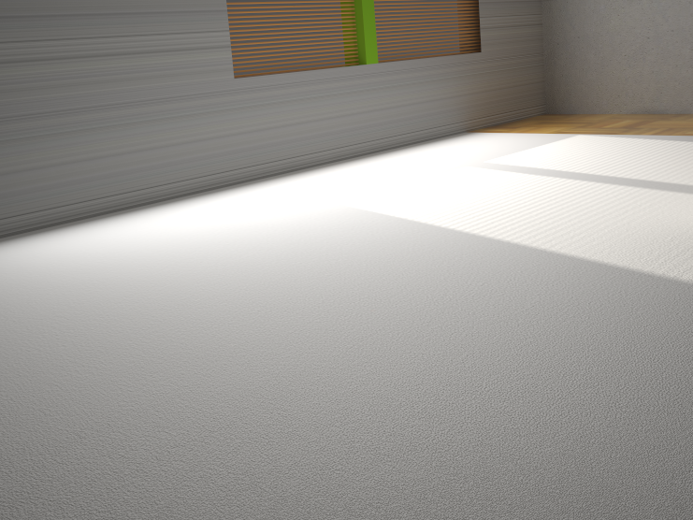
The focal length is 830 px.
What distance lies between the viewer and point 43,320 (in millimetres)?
2775

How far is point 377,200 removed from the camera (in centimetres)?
434

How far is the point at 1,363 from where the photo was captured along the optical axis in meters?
2.41

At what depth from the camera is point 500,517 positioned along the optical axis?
146 cm

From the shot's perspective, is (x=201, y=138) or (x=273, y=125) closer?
(x=201, y=138)

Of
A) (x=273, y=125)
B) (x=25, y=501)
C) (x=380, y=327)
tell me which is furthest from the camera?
(x=273, y=125)

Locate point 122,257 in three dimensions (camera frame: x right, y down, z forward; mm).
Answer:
(-958, -12, 3553)

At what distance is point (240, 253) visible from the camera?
3.45 metres

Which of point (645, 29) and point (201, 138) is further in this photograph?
point (645, 29)

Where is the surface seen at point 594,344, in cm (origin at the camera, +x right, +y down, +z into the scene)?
(65, 22, 218)

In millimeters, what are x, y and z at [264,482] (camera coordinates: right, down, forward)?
(-159, 427, 1643)

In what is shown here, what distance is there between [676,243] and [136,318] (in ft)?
6.41

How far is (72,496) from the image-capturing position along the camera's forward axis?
165cm

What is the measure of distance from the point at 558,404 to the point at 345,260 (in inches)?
57.7

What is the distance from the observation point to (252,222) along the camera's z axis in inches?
160

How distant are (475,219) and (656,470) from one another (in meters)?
2.24

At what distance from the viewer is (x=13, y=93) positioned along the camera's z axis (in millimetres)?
4110

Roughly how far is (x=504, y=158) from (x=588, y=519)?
418 centimetres

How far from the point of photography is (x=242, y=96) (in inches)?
204

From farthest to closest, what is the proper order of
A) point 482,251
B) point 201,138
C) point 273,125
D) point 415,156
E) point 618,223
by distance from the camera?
point 415,156, point 273,125, point 201,138, point 618,223, point 482,251

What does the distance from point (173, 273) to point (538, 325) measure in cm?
150

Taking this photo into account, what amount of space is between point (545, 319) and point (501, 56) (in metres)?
5.39

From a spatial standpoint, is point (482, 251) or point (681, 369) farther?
point (482, 251)
